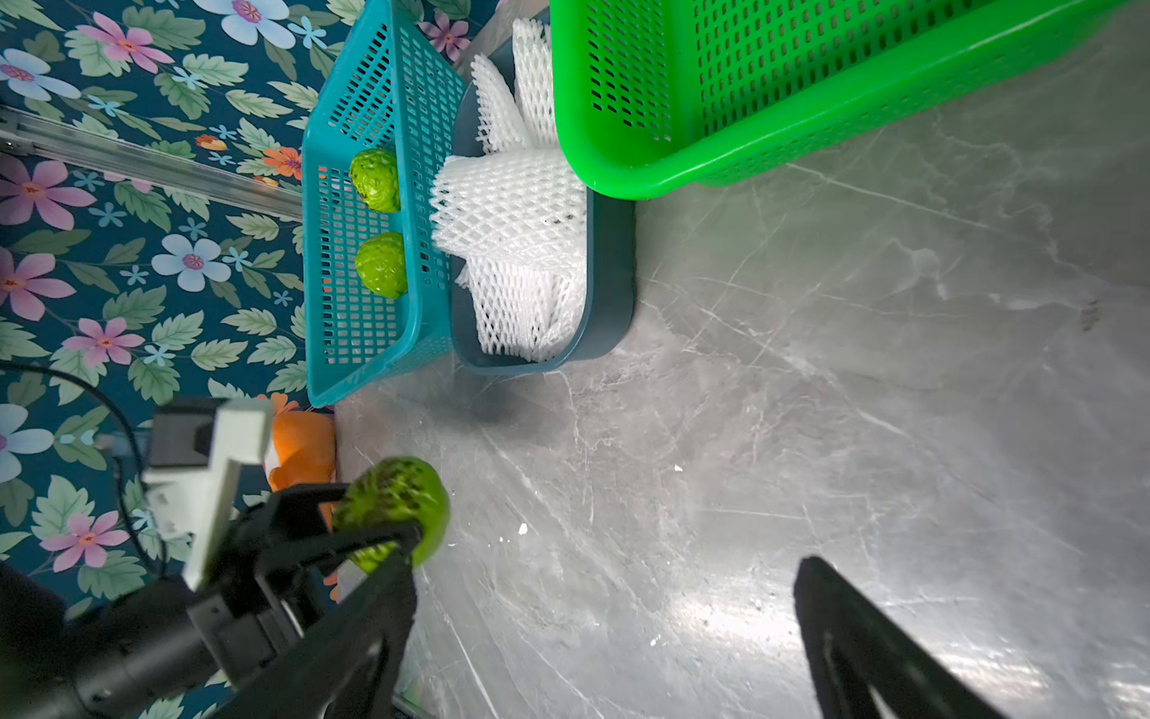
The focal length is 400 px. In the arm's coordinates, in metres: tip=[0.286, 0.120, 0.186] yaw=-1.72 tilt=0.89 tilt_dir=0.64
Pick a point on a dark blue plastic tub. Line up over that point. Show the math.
Dark blue plastic tub: pixel (608, 308)
Spot straight below the gripper: (805, 478)
Offset right in the picture ≈ -0.107 m
Offset up in the picture ≈ 0.100 m
Picture right, in the arm's axes = (cos(yaw), sin(yaw)) = (cos(-1.72), sin(-1.72)) = (-0.149, -0.989)
Picture up, in the arm's axes = (-sin(yaw), cos(yaw)) = (0.989, -0.149)
Move = offset right × picture right + offset up × picture up = -0.107 × (-0.149, -0.989) + 0.100 × (0.989, -0.149) = (0.115, 0.091) m
Goal = tip + move = (0.286, 0.120) + (0.115, 0.091) = (0.401, 0.211) m
Length of the move = √(0.115² + 0.091²) = 0.147 m
Lined up to begin with (within 0.02 m)? 0.147 ≥ 0.02, so no
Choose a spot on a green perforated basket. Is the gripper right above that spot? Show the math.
Green perforated basket: pixel (701, 91)
Spot straight below the gripper: (805, 478)
Offset right in the picture ≈ -0.049 m
Offset up in the picture ≈ 0.237 m
Picture right, in the arm's axes = (cos(yaw), sin(yaw)) = (cos(-1.72), sin(-1.72)) = (-0.149, -0.989)
Picture up, in the arm's axes = (-sin(yaw), cos(yaw)) = (0.989, -0.149)
Move = offset right × picture right + offset up × picture up = -0.049 × (-0.149, -0.989) + 0.237 × (0.989, -0.149) = (0.242, 0.013) m
Goal = tip + move = (0.286, 0.120) + (0.242, 0.013) = (0.528, 0.133) m
Length of the move = √(0.242² + 0.013²) = 0.242 m
Lined up (within 0.02 m)? 0.242 ≥ 0.02, so no
